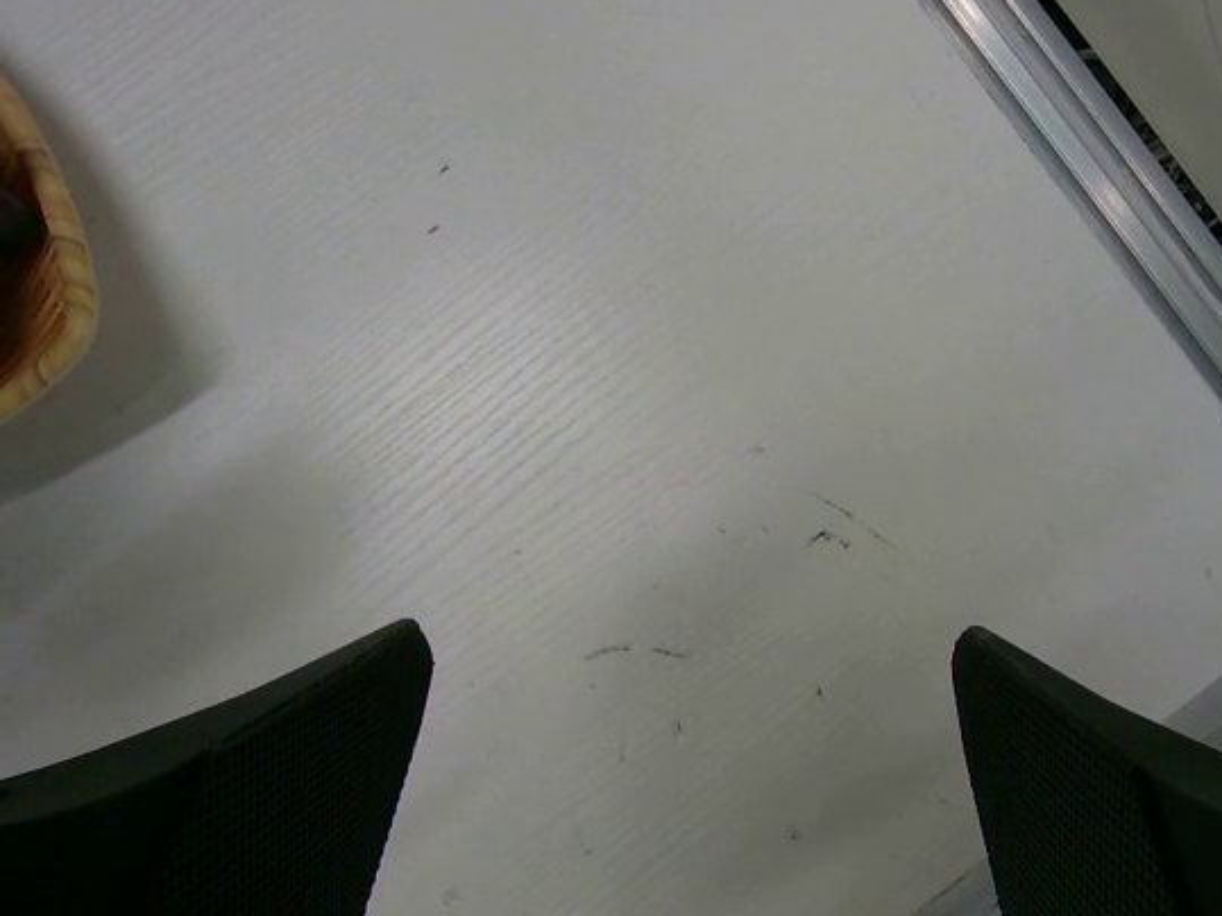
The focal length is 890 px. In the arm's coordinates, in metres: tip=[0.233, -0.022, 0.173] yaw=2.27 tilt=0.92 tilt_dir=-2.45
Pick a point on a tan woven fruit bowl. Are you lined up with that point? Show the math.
Tan woven fruit bowl: at (48, 284)
Going straight down, the gripper lands at: (703, 609)
Gap right in the image ≈ -0.206 m
Gap up in the image ≈ 0.101 m
Image right, in the arm's axes = (cos(yaw), sin(yaw)) = (cos(2.27), sin(2.27)) = (-0.644, 0.765)
Image up, in the arm's axes = (-sin(yaw), cos(yaw)) = (-0.765, -0.644)
Move = gap right * image right + gap up * image up = -0.206 * (-0.644, 0.765) + 0.101 * (-0.765, -0.644) = (0.055, -0.223) m
Target = tip + move = (0.233, -0.022) + (0.055, -0.223) = (0.288, -0.245) m
Length of the move = sqrt(0.055^2 + (-0.223)^2) = 0.230 m
Lined up (within 0.02 m)? 0.230 >= 0.02, so no
